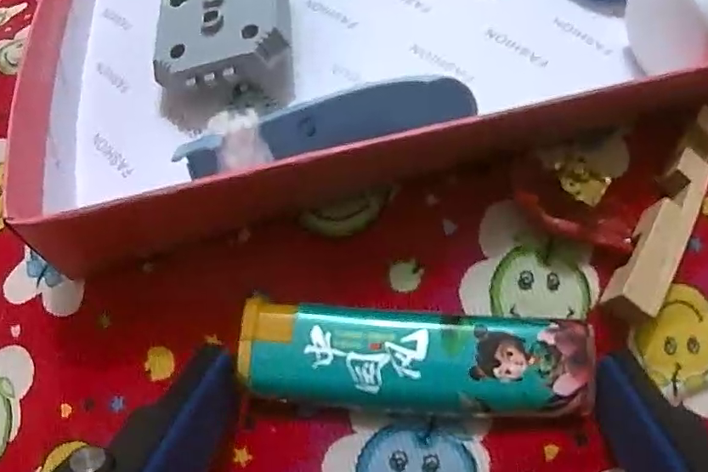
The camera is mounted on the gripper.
**Question:** I need the width of the teal lighter.
**Answer:** 0.9 inches

**Question:** Which is farther out, the teal lighter or the grey block?
**Answer:** The grey block

